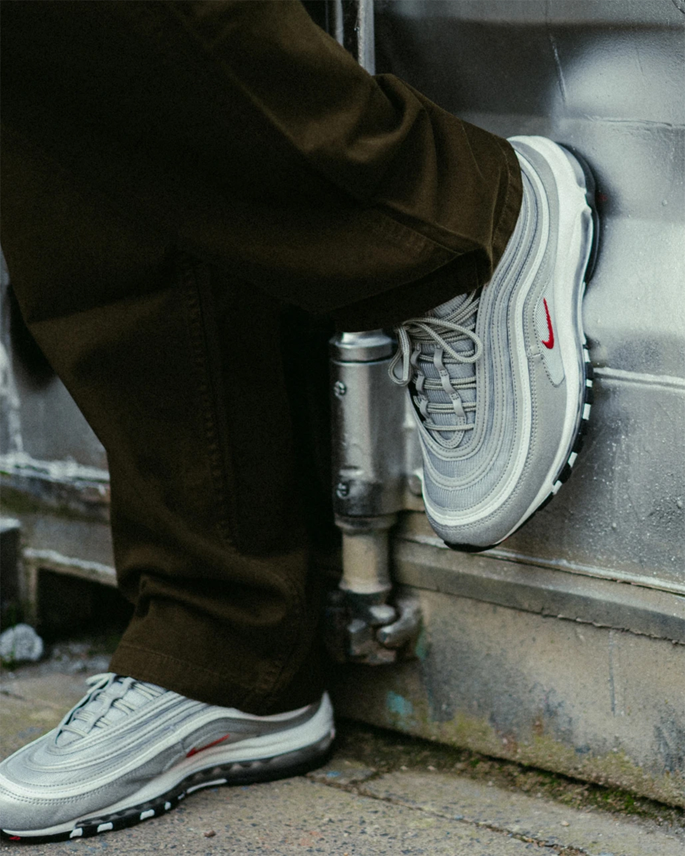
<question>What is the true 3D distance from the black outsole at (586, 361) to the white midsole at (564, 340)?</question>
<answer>2.2cm</answer>
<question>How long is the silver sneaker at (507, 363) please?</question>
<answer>27.1cm</answer>
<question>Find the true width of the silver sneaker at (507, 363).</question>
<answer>13.0cm</answer>
